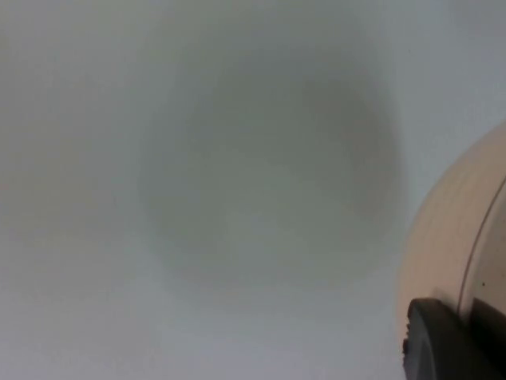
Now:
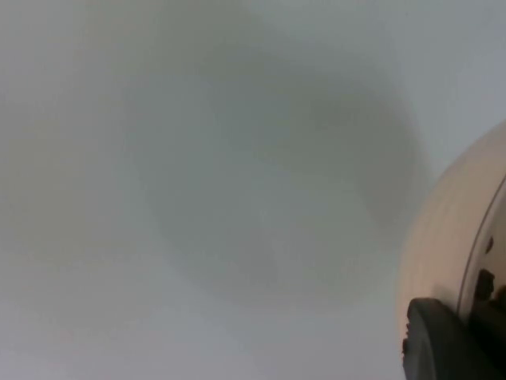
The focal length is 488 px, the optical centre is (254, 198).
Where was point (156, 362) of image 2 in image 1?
[218, 370]
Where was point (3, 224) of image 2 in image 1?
[105, 220]
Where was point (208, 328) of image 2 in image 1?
[268, 343]
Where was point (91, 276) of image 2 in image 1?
[174, 280]
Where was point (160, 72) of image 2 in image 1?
[263, 101]
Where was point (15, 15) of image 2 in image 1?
[148, 29]
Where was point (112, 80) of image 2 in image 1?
[221, 102]
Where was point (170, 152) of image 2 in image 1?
[260, 174]
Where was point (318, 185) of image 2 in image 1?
[381, 224]
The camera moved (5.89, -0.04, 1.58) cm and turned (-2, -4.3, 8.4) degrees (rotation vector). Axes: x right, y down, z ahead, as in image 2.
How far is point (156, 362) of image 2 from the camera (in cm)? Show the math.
In image 1: (218, 370)
Lens distortion: small
Without the rotation = (218, 370) rotated by (2, 4.3, -8.4) degrees = (279, 352)
Shift in x = 279 - 156 = 123 px
Pixels from centre = 279 - 254 = 25 px
Depth = (focal length * move right - pixels from centre * move ahead) / shift = (488 * 5.89 - 25 * 1.58) / 123 = (2874.32 - 39.5) / 123 = 2834.82 / 123 = 23.0 cm
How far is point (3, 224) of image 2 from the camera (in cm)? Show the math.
In image 1: (105, 220)
Lens distortion: small
Without the rotation = (105, 220) rotated by (2, 4.3, -8.4) degrees = (148, 221)
Shift in x = 148 - 3 = 145 px
Pixels from centre = 148 - 254 = -106 px
Depth = (focal length * move right - pixels from centre * move ahead) / shift = (488 * 5.89 - (-106) * 1.58) / 145 = (2874.32 - (-167.48)) / 145 = 3041.8 / 145 = 21.0 cm
